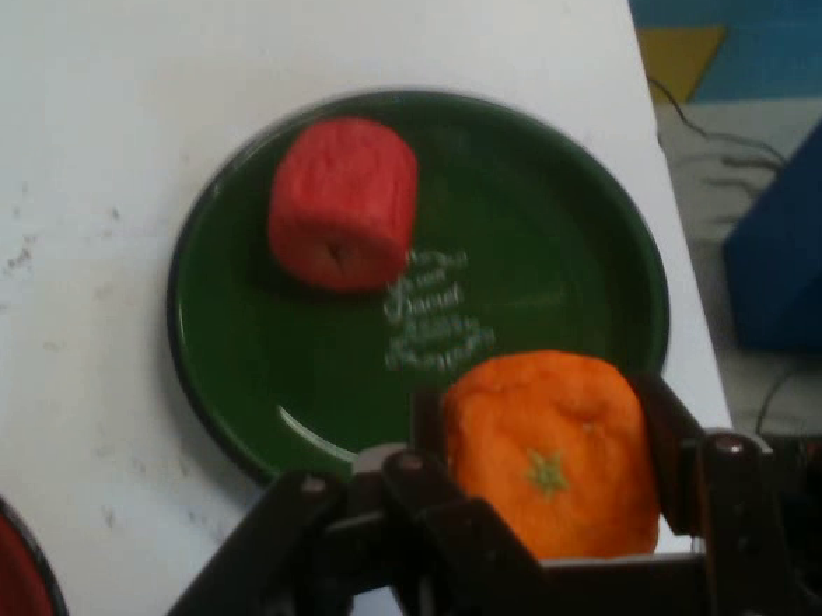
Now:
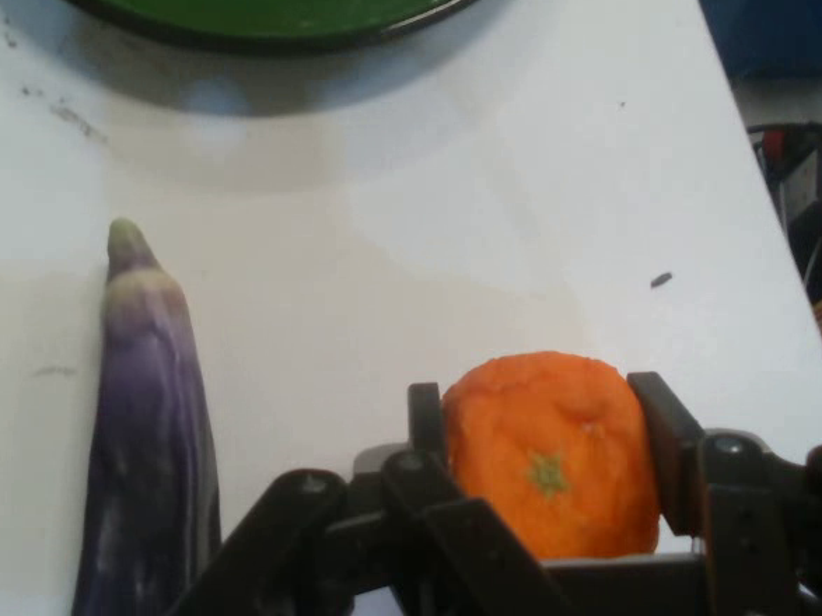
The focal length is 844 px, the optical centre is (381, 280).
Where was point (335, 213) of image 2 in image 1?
out of view
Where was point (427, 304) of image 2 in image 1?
out of view
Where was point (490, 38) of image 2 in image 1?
hidden
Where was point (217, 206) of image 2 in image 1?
out of view
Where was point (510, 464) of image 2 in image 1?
moved
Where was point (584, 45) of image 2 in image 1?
hidden
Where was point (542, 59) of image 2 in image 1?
hidden
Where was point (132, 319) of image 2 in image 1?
out of view
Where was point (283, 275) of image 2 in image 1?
out of view
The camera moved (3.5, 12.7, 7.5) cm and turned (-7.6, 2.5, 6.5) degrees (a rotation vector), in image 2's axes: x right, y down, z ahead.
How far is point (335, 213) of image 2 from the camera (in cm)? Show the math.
Same point in image 1: out of view, so can't triangulate
Estimated depth ≈ 27.8 cm
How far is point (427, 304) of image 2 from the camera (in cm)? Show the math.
Same point in image 1: out of view, so can't triangulate
Estimated depth ≈ 26.8 cm
